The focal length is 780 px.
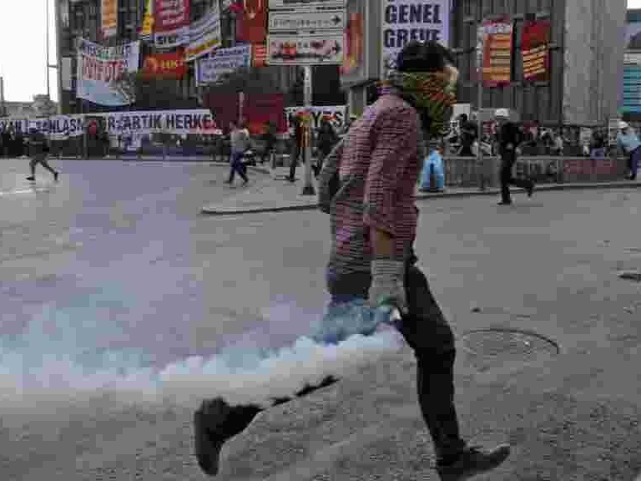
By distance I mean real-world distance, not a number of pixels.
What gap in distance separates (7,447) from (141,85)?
57.2 m

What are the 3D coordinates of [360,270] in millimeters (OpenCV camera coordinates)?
(165, 124, 3152)

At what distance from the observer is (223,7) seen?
2298 inches

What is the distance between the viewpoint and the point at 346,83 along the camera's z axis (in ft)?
61.7

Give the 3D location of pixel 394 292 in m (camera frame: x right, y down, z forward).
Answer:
(0.28, 0.19, 2.88)

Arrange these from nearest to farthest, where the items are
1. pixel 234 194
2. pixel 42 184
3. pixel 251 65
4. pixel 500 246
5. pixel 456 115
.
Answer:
pixel 500 246 → pixel 234 194 → pixel 42 184 → pixel 456 115 → pixel 251 65

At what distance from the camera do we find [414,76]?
3085 millimetres

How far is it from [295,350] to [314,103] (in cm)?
5456

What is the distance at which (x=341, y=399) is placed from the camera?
4199mm

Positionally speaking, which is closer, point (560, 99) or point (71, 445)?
point (71, 445)

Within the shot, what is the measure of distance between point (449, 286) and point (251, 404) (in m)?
4.50

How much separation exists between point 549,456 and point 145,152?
38.4 metres

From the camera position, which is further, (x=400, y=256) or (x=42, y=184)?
(x=42, y=184)

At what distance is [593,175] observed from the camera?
76.2 ft

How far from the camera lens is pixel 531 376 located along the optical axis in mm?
4637

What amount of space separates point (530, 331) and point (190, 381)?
324cm

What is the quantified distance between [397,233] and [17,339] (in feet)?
8.59

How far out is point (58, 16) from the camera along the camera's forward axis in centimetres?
7652

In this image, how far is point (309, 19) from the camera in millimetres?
17220

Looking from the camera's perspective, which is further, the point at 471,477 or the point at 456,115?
the point at 456,115

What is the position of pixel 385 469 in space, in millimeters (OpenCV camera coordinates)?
(281, 994, 3360)

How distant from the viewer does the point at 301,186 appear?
1988cm

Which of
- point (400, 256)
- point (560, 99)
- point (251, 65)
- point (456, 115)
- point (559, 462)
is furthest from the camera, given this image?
point (251, 65)
